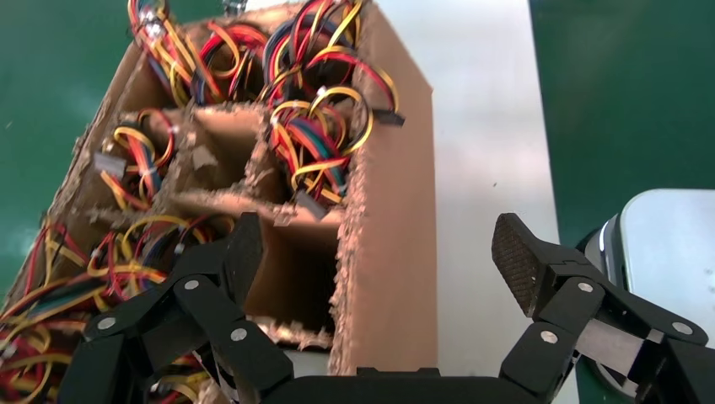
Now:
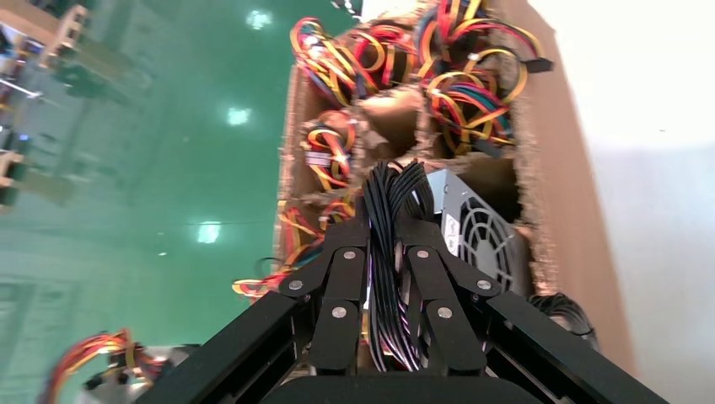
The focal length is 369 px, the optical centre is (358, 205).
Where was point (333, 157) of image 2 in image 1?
[136, 168]
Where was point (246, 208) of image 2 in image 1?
hidden
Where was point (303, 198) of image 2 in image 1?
[89, 212]
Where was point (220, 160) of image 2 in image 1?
[62, 157]
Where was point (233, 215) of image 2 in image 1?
hidden
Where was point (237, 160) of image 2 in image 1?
hidden
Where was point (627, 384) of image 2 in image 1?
on the gripper
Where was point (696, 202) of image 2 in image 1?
hidden
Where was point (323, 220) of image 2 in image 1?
[104, 246]
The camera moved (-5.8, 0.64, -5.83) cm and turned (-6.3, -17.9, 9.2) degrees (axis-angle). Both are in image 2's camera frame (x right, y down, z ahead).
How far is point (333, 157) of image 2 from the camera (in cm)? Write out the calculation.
Same point in image 1: (136, 168)
Lens distortion: small
With the camera's turn undone = (136, 168) rotated by (6.3, 17.9, -9.2) degrees = (264, 157)
Shift in x = 264 - 333 = -69 px
Pixels from centre = 264 - 358 = -94 px
Depth = (focal length × move right - pixels from centre × move ahead) / shift = (369 × (-5.8) - (-94) × (-5.83)) / (-69) = (-2140.2 - 548.02) / (-69) = -2688.22 / (-69) = 39.0 cm
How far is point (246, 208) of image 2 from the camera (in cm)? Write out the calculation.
Same point in image 1: hidden, so can't triangulate
Estimated depth ≈ 200.1 cm
